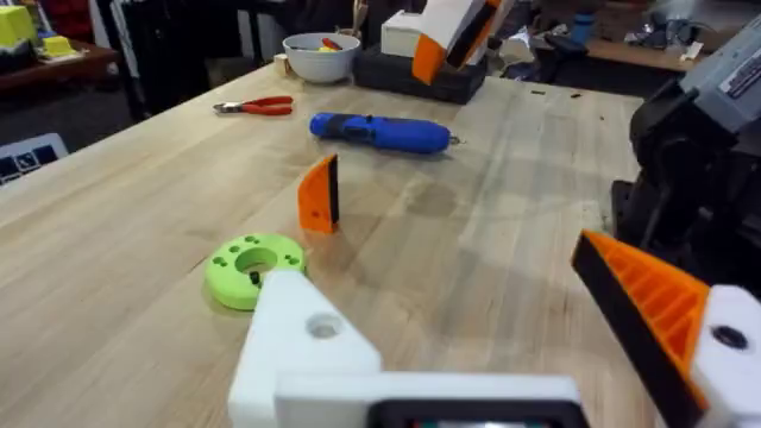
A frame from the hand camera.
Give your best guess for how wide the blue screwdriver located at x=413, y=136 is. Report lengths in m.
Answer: 0.042
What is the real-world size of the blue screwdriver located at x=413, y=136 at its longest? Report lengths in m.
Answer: 0.226
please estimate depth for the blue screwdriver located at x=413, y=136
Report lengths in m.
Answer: 0.598
